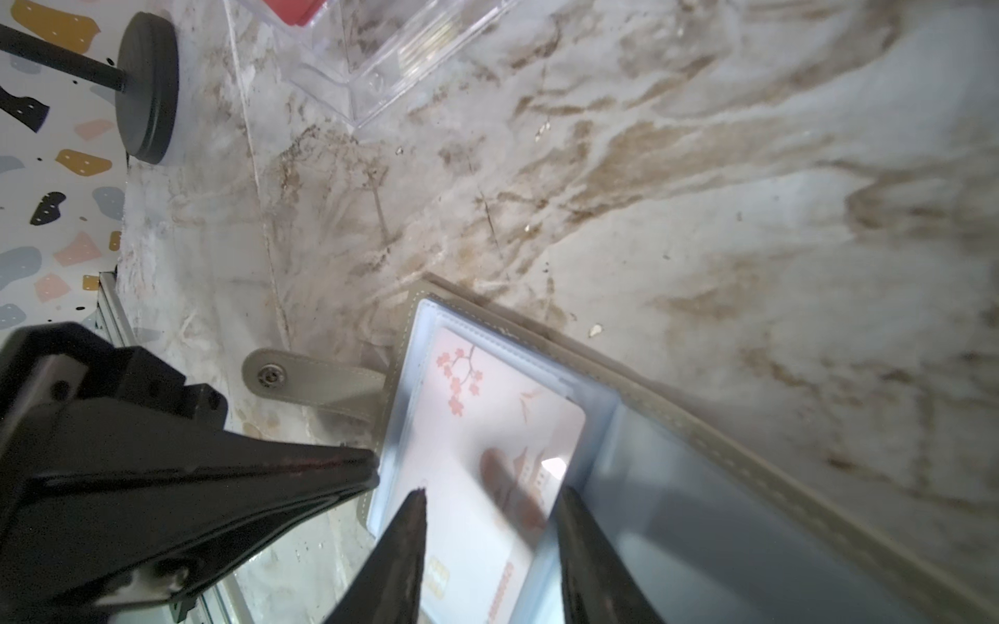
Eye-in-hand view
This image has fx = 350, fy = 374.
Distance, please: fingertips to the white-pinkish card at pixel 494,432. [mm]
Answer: Approximately 19 mm
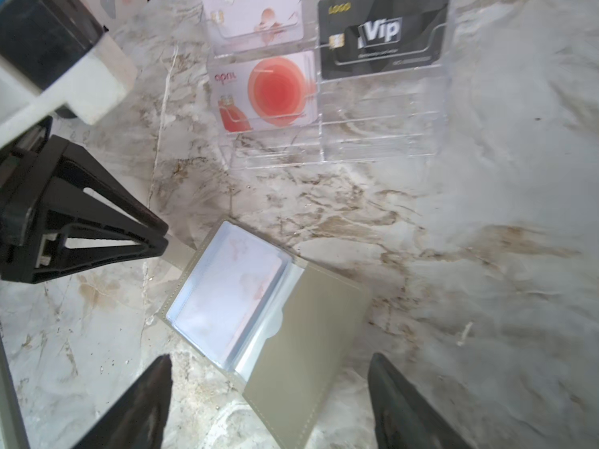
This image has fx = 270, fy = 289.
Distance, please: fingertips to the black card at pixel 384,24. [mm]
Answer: Approximately 234 mm
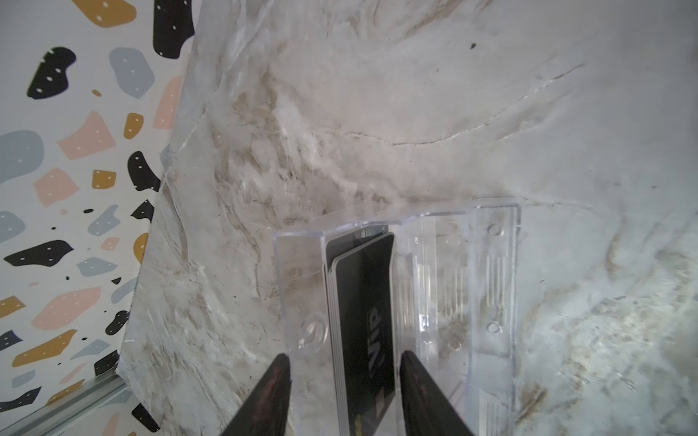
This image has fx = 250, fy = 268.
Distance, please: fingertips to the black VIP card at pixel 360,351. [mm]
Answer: Approximately 8 mm
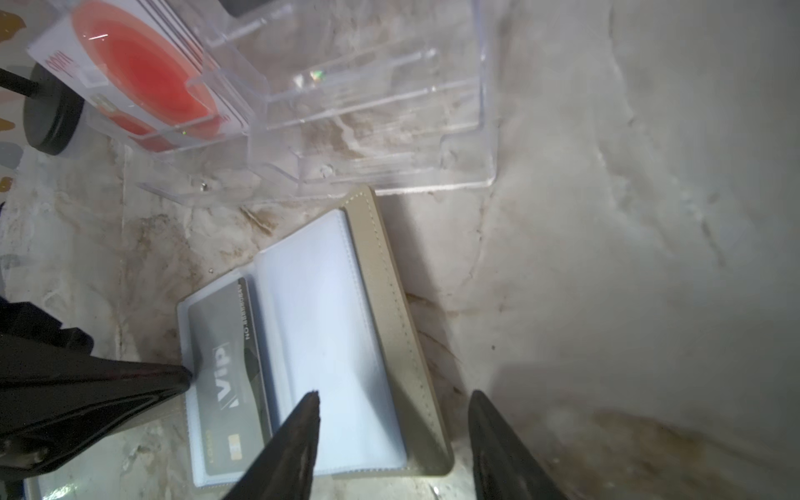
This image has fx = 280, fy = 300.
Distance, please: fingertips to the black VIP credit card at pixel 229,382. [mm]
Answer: Approximately 97 mm
